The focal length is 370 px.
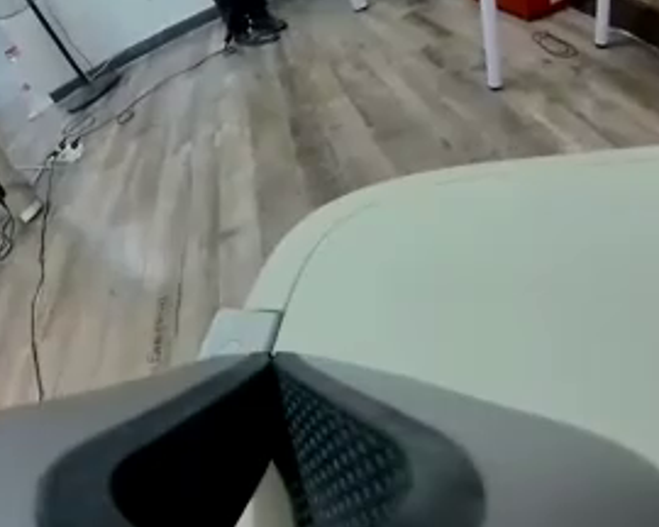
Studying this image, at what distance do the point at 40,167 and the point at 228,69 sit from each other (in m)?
1.018

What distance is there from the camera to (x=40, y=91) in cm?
192.0

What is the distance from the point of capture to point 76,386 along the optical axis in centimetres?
64.4

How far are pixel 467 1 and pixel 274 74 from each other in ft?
2.473

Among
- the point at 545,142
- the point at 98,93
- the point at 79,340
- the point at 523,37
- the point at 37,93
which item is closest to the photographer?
the point at 545,142

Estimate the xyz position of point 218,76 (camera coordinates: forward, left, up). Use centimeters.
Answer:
(129.2, 44.2, 74.1)

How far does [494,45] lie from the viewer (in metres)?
0.667

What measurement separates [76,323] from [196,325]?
1.128 ft

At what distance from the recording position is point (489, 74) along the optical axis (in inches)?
28.86

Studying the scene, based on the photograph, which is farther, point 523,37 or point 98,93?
point 98,93

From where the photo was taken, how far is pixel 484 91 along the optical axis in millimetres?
768

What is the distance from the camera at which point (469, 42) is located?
0.901 m

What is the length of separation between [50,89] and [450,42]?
2592mm

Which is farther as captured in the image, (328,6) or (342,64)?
(328,6)

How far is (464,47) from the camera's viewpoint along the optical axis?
89.4 cm

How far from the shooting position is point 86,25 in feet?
5.415

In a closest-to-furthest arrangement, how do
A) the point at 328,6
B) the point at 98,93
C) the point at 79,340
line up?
1. the point at 79,340
2. the point at 328,6
3. the point at 98,93

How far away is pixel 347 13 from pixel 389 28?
0.325m

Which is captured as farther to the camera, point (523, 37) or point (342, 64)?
point (342, 64)

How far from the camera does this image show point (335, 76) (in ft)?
3.301

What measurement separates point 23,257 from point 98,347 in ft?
2.005

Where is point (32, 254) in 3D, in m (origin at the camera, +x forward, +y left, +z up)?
(0.954, 0.927, -0.016)

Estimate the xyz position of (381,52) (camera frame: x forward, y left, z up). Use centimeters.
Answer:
(101.4, -17.8, 64.5)
